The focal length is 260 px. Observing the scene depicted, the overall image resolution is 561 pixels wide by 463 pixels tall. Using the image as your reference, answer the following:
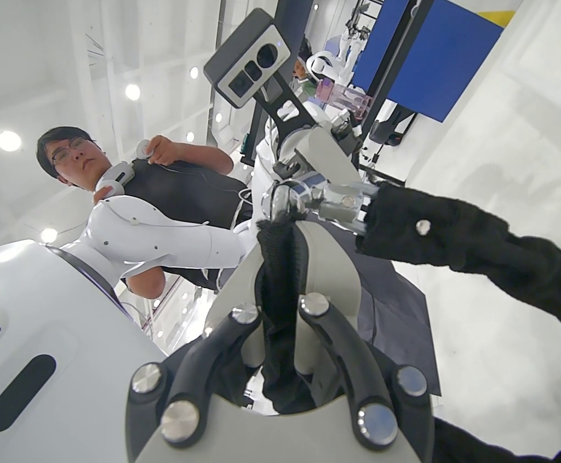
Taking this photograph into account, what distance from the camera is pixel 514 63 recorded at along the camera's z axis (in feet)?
1.137

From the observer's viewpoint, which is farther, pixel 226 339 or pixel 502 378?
pixel 502 378

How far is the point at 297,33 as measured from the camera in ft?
2.706

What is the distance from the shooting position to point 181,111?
4996 mm

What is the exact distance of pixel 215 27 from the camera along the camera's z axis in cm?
491.2

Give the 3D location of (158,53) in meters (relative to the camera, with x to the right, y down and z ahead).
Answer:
(-1.928, -2.775, 4.155)

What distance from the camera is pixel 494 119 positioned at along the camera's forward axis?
1.297 feet

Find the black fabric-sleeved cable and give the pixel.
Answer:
(524,275)

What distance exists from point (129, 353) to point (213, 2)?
6.126m

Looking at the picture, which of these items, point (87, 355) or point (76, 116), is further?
point (76, 116)

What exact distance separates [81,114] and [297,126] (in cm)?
448.3

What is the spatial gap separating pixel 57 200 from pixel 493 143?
4.525 m

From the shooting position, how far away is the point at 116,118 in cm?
392.0

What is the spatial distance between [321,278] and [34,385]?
0.294 m

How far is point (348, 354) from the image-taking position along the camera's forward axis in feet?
0.222

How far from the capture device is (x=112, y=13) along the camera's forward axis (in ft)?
10.954

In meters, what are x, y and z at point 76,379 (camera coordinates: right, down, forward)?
(-0.199, 0.144, 0.246)

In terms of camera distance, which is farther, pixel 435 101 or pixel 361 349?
pixel 435 101
